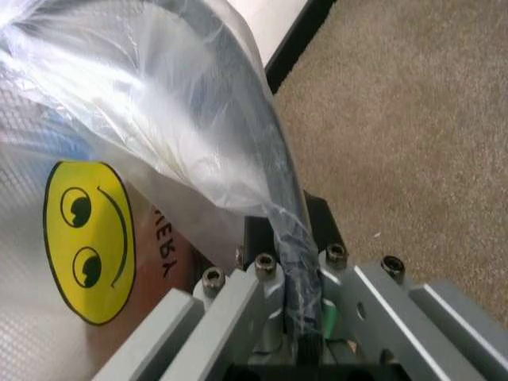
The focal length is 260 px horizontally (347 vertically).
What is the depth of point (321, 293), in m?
0.09
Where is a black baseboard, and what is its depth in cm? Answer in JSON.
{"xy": [313, 16], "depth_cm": 49.7}
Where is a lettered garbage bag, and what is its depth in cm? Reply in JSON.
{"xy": [138, 118], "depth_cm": 11.4}
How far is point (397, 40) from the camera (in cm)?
41.0
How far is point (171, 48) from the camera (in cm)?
10.7
